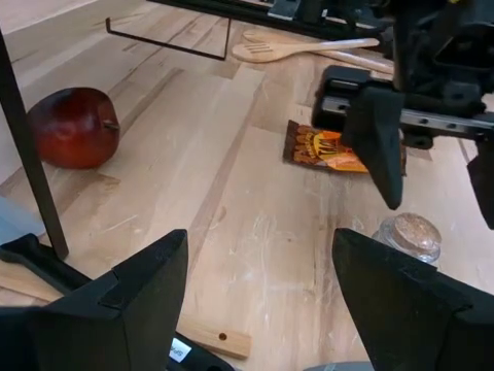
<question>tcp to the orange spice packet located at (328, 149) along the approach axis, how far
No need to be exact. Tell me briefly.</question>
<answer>About 26 centimetres along the axis.</answer>
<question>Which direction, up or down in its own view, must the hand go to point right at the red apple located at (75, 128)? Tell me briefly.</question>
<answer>Up, toward the red apple located at (75, 128).</answer>
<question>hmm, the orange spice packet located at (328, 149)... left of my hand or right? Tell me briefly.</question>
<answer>Going by the photo, right.</answer>
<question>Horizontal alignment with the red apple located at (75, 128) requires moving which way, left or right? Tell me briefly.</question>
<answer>It's left for the red apple located at (75, 128).</answer>
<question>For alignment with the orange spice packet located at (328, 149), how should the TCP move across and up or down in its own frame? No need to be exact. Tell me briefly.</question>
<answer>Move the gripper 10 centimetres right and 3 centimetres down.</answer>
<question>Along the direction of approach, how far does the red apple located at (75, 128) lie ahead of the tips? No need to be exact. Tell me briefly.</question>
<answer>16 centimetres forward.</answer>
